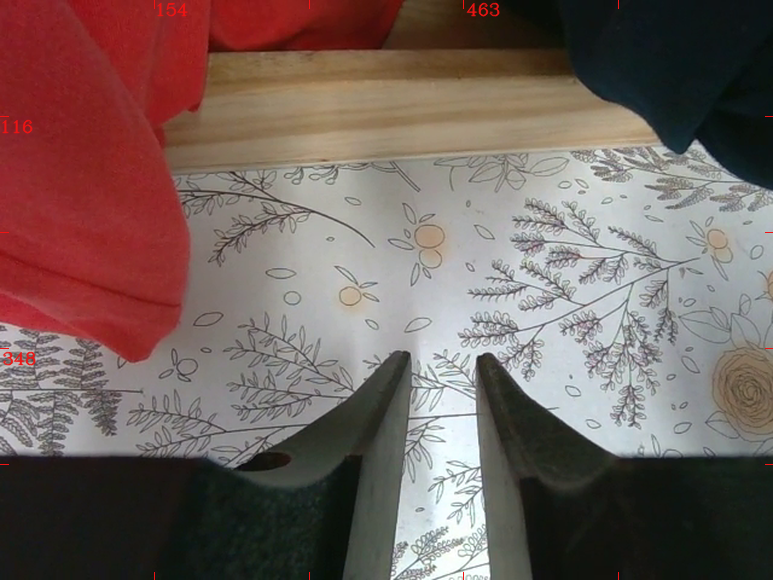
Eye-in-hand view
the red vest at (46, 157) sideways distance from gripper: Left 7 centimetres
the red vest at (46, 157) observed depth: 9 centimetres
